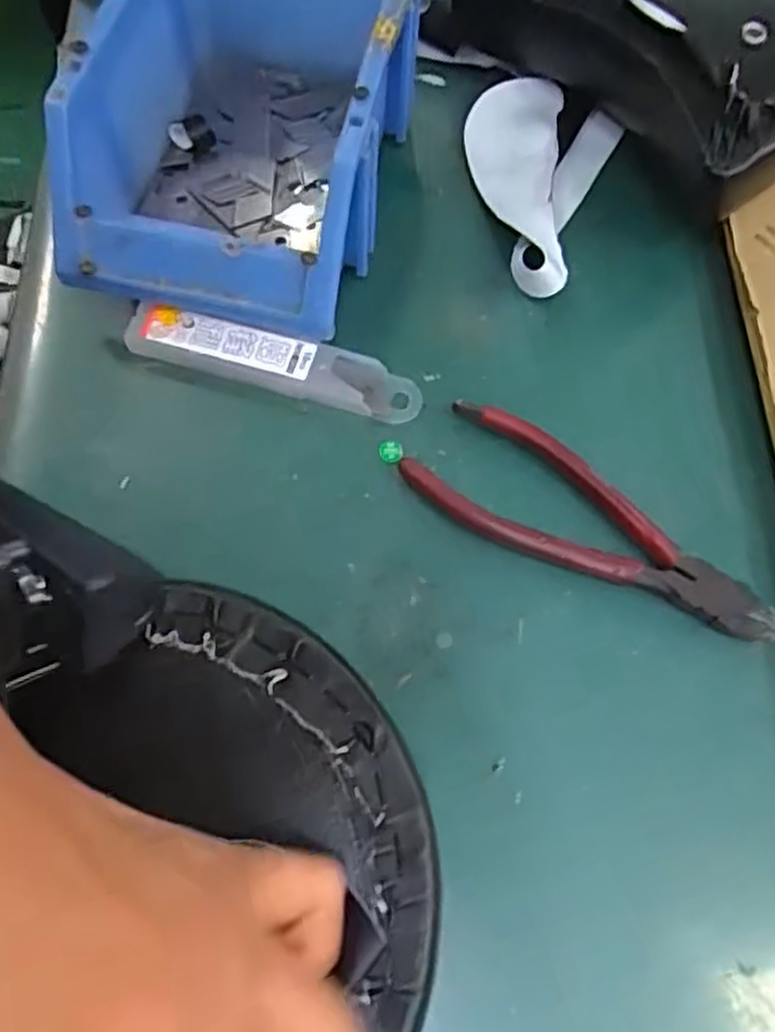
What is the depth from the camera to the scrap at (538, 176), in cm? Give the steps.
Edges: (598, 110), (528, 297)
True span parallel to the image plane ≈ 9.7 cm
Span in pixels = √((598 − 528)² + (297 − 110)²) = 200 px
Focal length ≈ 740 px
Distance from the camera = focal length × true span ÷ span in pixels = 740 × 9.7 ÷ 200 = 35.9 cm
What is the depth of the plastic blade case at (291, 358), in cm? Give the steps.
Edges: (128, 322), (423, 401)
True span parallel to the image plane ≈ 13.2 cm
Span in pixels = √((423 − 128)² + (401 − 322)²) = 305 px
Distance from the camera = focal length × true span ÷ span in pixels = 740 × 13.2 ÷ 305 = 32.0 cm
